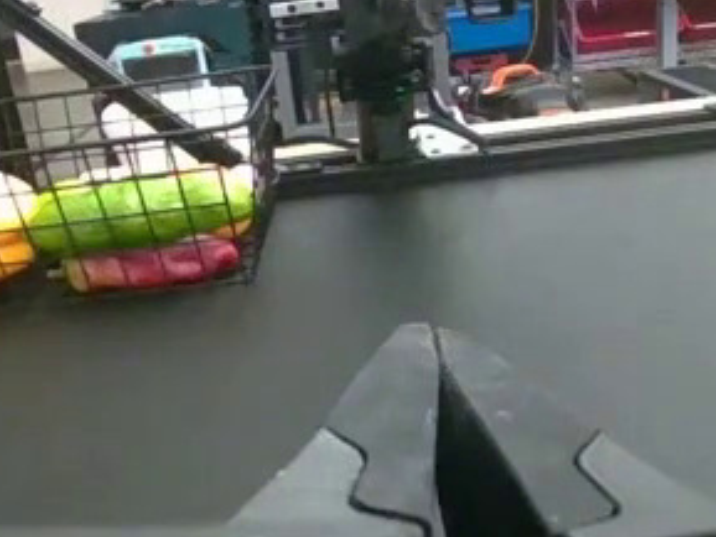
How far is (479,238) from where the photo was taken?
0.616 meters

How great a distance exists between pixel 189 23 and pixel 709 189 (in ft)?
6.319

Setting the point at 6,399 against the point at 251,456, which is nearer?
the point at 251,456

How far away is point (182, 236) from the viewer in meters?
0.591

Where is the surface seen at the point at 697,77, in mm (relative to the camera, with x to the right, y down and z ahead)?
(1059, -596, 2460)

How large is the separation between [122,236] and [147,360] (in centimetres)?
11.7

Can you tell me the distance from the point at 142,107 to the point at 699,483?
0.574 meters

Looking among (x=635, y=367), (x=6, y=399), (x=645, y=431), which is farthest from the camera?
(x=6, y=399)

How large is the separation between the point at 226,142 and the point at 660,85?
212.6 centimetres

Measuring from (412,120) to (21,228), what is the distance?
0.360m

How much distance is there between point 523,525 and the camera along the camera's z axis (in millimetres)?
67

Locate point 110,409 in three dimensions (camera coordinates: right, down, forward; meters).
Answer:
(-0.139, 0.079, 0.457)

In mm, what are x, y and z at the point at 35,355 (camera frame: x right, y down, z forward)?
(-211, 56, 531)

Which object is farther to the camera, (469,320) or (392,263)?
(392,263)

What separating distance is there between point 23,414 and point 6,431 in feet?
0.053

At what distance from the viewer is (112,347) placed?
527 millimetres

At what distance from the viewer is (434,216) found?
674mm

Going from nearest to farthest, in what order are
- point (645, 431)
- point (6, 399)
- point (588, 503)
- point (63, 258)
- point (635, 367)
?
1. point (588, 503)
2. point (645, 431)
3. point (635, 367)
4. point (6, 399)
5. point (63, 258)

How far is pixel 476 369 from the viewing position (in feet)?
0.302

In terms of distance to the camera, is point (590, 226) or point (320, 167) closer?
point (590, 226)

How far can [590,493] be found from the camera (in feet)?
0.214

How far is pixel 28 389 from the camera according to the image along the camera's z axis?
49.0 cm

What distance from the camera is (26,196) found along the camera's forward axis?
0.597 m
